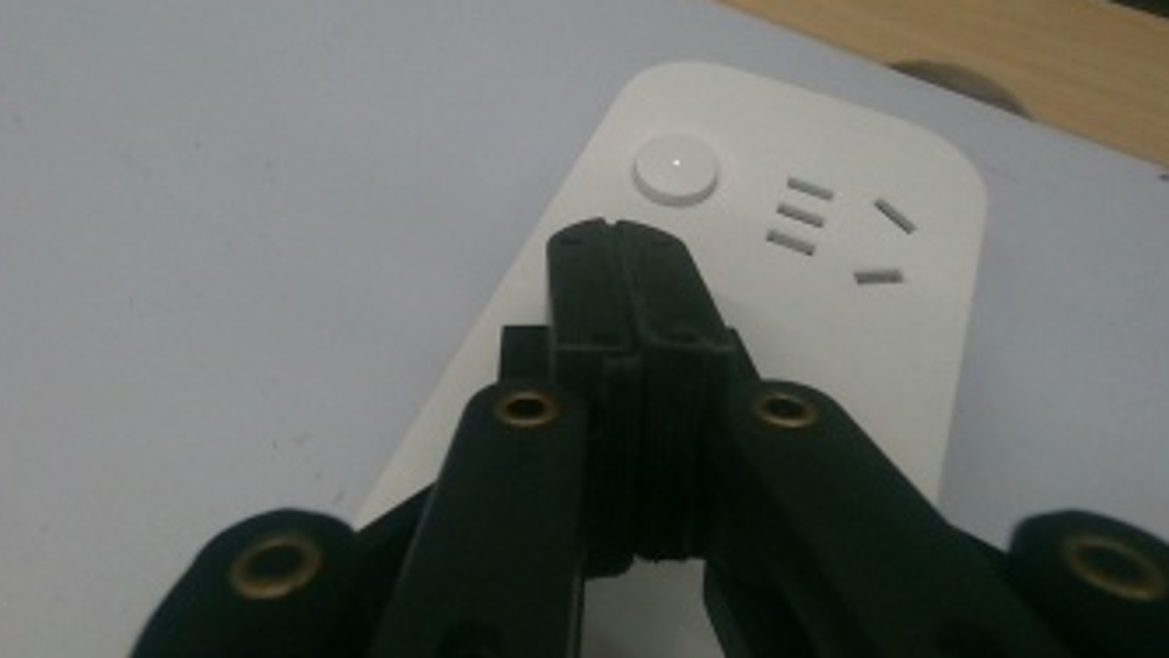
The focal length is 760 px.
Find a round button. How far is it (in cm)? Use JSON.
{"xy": [677, 166], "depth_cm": 13.1}
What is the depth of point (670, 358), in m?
0.07
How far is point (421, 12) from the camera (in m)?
0.21
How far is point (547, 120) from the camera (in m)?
0.18
